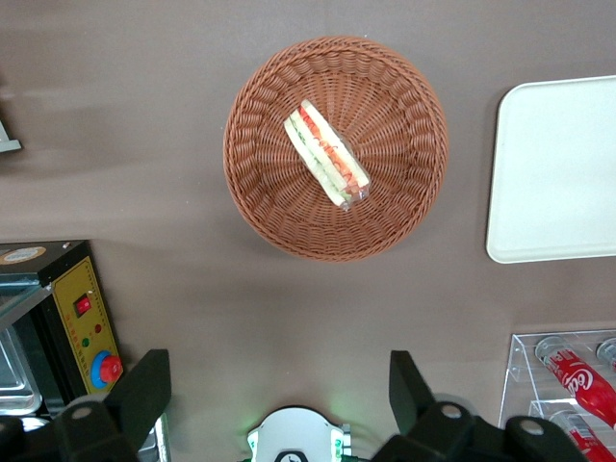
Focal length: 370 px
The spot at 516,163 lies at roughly 53.8 centimetres from the camera.
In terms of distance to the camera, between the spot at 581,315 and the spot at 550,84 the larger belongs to the spot at 581,315.
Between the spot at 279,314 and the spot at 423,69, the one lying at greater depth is the spot at 279,314.
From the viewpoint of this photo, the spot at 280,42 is 48.7 centimetres away.
